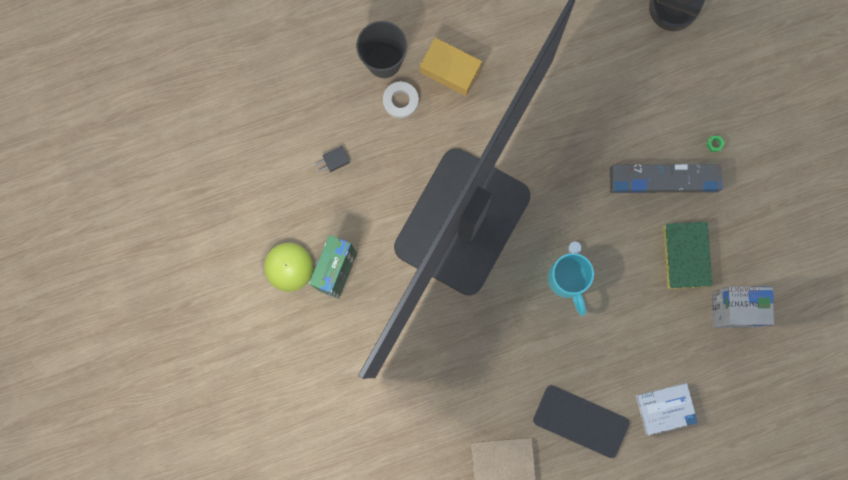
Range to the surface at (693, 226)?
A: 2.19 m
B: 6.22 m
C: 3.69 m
A
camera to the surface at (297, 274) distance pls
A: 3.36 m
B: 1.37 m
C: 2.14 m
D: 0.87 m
C
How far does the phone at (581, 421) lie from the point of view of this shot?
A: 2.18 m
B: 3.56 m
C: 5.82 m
A
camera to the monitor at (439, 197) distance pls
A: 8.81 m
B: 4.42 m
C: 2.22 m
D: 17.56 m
C
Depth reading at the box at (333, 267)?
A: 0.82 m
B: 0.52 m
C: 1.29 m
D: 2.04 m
D
